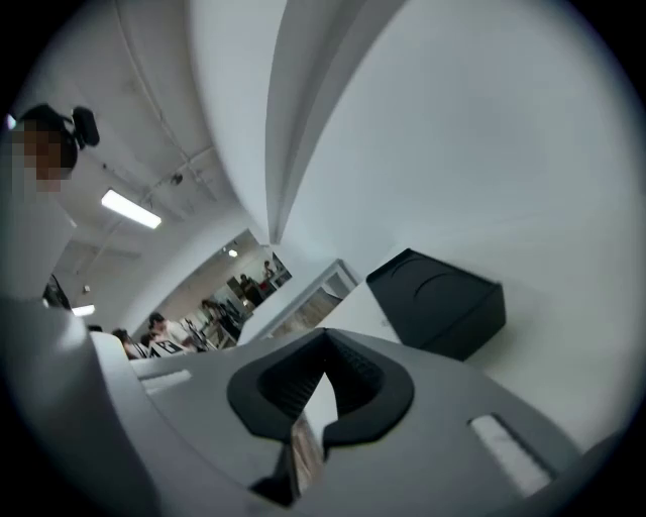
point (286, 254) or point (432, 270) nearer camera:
Point (432, 270)
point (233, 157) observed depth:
1.21 m
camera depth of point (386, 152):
0.40 m
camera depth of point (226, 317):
3.17 m
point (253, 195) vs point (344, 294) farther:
Point (344, 294)
